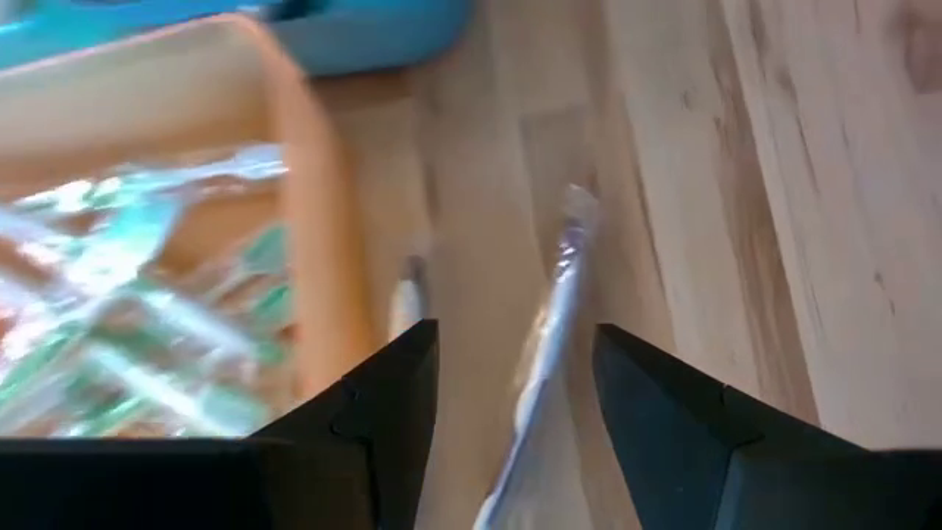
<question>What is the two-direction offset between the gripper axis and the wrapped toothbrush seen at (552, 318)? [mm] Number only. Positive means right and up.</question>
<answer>[21, -28]</answer>
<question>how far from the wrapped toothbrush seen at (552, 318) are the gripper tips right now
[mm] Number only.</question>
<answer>84</answer>
